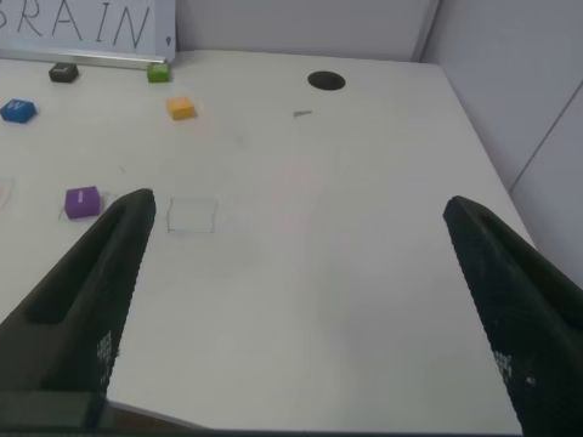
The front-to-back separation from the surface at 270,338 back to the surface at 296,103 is 24 centimetres.
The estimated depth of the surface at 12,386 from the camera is 6 centimetres.
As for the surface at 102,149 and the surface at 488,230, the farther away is the surface at 102,149.
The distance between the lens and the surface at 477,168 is 50 centimetres.
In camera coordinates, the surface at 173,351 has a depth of 31 centimetres.
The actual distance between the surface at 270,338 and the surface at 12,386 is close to 28 centimetres.
